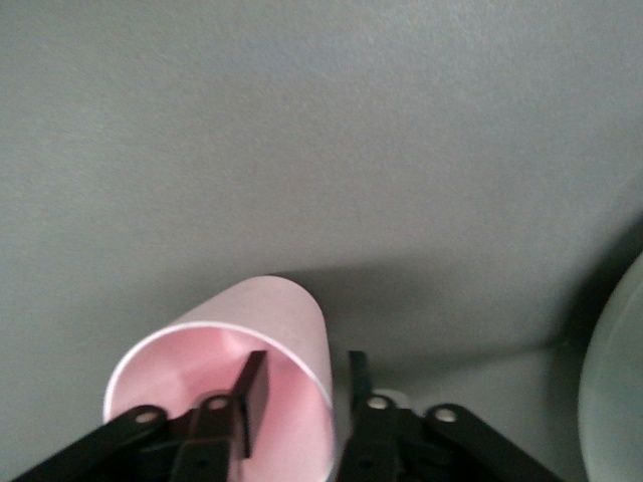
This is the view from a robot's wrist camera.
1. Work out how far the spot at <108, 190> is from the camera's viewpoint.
The camera is 19.6 cm from the spot at <108, 190>.
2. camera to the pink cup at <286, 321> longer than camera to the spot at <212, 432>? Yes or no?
yes
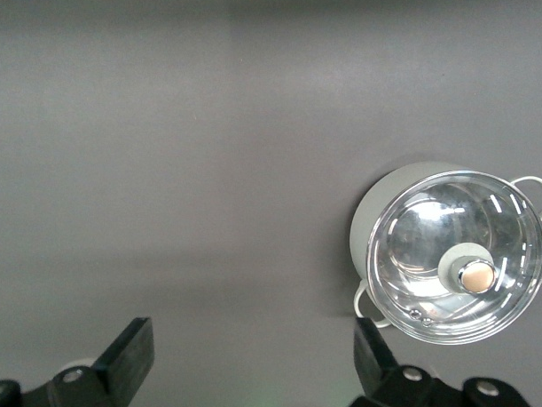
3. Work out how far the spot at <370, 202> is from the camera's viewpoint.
The camera is 53.4 cm from the spot at <370, 202>.
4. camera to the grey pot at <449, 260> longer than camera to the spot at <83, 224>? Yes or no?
no
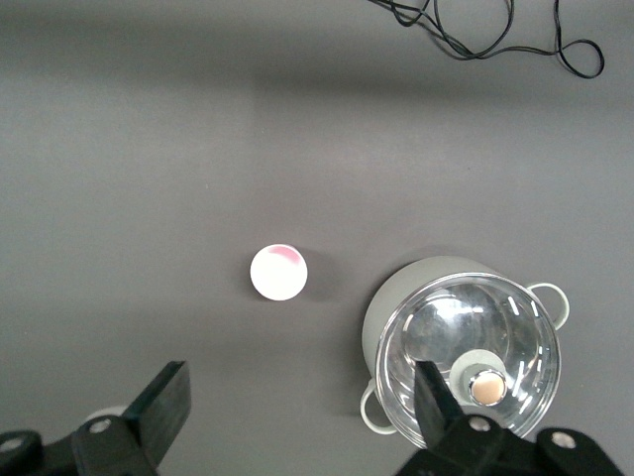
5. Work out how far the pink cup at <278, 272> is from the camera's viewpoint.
The camera is 54.5 cm from the pink cup at <278, 272>.
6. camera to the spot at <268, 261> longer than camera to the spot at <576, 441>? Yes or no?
yes
